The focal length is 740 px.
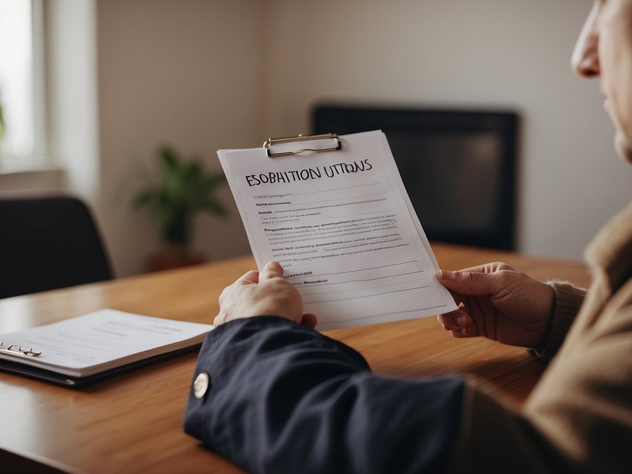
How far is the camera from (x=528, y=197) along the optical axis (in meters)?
3.96

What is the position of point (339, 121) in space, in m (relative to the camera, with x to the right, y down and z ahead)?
(0.14, -0.70, 4.45)

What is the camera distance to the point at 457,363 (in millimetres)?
1085

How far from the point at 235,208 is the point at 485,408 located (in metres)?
4.39

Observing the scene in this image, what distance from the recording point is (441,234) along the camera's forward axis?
4.22 metres

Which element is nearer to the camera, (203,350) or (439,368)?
(203,350)

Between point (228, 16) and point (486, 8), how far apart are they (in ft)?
5.14

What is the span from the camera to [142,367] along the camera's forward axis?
42.1 inches

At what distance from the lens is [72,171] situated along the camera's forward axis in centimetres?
398

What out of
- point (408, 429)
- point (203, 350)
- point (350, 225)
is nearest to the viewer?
point (408, 429)

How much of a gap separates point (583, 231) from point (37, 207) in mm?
2874

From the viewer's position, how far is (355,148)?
1.10 metres

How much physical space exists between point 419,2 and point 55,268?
3.00 metres

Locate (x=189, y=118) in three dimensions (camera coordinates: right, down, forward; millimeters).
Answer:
(-745, -699, 4377)

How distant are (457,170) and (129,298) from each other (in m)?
2.87

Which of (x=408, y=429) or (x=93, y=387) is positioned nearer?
(x=408, y=429)

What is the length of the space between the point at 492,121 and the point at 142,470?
3.49 metres

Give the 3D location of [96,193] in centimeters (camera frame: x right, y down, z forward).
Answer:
(-116, -23, 391)

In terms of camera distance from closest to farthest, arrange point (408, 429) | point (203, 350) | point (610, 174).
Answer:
point (408, 429) → point (203, 350) → point (610, 174)

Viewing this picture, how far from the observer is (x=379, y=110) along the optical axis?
14.2ft

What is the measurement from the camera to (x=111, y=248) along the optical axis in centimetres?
402

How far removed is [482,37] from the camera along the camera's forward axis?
3997mm
